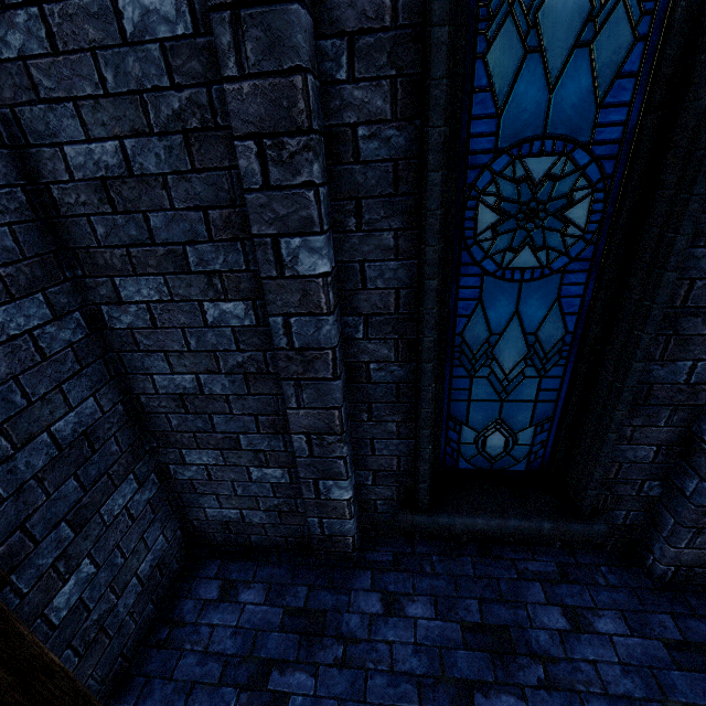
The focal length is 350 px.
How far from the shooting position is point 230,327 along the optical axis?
2402 millimetres

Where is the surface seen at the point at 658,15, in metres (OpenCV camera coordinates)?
(1.54, -1.70, 1.78)

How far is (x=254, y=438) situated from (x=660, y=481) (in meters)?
3.34

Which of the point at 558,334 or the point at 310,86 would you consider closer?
the point at 310,86

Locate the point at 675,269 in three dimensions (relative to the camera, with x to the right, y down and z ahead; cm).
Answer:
(183, -47, 201)

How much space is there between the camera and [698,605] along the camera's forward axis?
9.55 feet

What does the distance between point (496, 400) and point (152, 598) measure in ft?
11.2

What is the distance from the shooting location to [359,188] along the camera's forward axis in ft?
6.86

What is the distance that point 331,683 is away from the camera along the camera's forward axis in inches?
104

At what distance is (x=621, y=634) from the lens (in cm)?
277

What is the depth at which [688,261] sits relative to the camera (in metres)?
2.09

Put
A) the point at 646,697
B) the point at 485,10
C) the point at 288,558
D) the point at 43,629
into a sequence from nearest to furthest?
the point at 485,10, the point at 43,629, the point at 646,697, the point at 288,558

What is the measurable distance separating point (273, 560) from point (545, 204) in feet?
12.5

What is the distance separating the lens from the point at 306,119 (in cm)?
173

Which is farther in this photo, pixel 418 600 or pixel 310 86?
pixel 418 600

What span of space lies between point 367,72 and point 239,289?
4.56ft

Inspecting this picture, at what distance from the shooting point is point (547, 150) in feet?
6.89

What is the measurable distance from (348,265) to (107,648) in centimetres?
326

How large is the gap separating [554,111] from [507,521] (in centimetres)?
304

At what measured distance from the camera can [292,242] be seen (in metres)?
2.02

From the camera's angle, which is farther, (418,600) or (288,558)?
(288,558)

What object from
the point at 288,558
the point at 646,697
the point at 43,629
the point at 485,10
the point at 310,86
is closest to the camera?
the point at 310,86

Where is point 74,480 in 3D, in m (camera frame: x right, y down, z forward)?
(-1.84, 0.84, 2.33)
